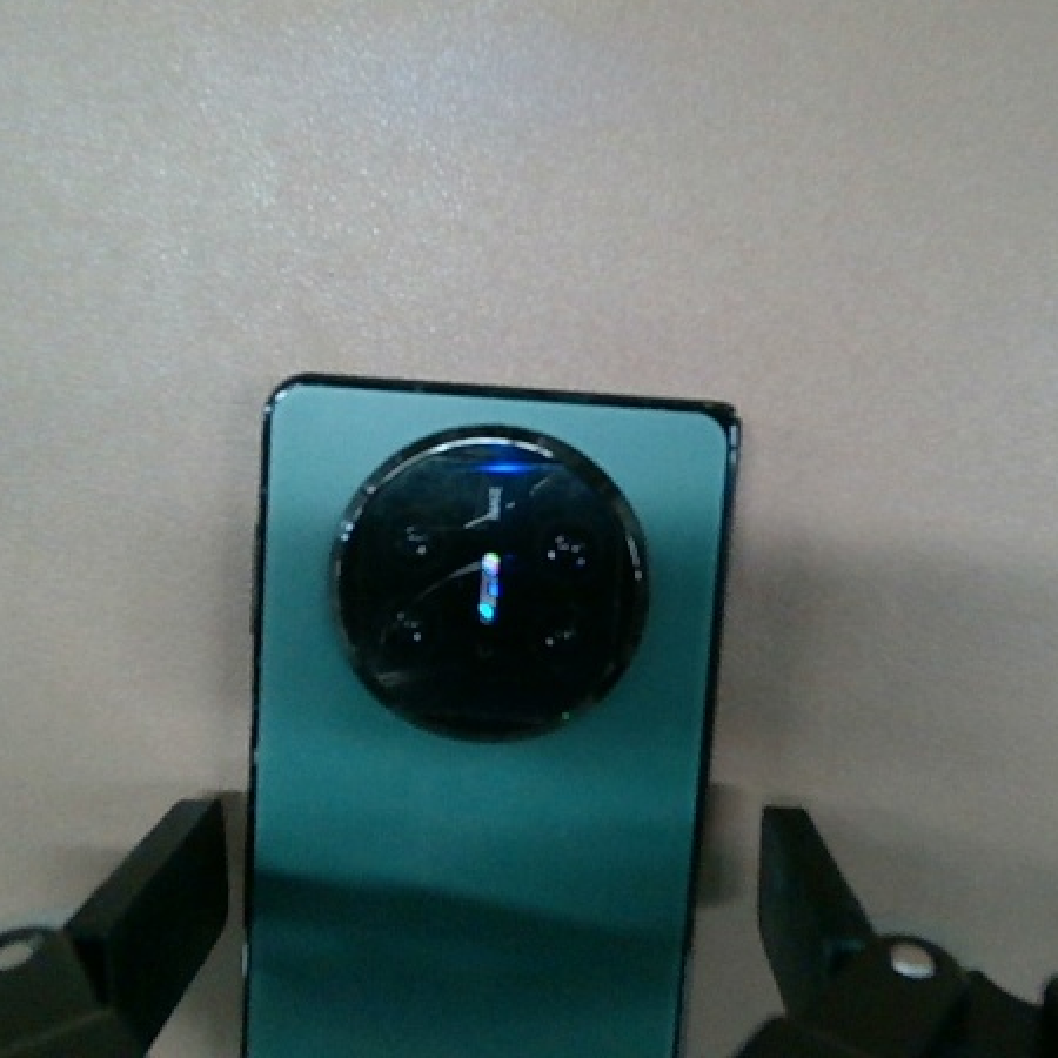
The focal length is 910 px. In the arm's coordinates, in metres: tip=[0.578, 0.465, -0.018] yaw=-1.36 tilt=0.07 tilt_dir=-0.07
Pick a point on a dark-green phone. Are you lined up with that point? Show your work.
Dark-green phone: pixel (487, 732)
Going straight down, the gripper lands at: (500, 828)
Offset right in the image: about 0.000 m
Offset up in the image: about 0.027 m
Image right, in the arm's axes = (cos(yaw), sin(yaw)) = (cos(-1.36), sin(-1.36)) = (0.209, -0.978)
Image up, in the arm's axes = (-sin(yaw), cos(yaw)) = (0.978, 0.209)
Move = offset right * image right + offset up * image up = 0.000 * (0.209, -0.978) + 0.027 * (0.978, 0.209) = (0.026, 0.006) m
Goal = tip + move = (0.578, 0.465) + (0.026, 0.006) = (0.604, 0.471) m
Distance to move = sqrt(0.026^2 + 0.006^2) = 0.027 m
Lined up (within 0.02 m)? 0.027 >= 0.02, so no
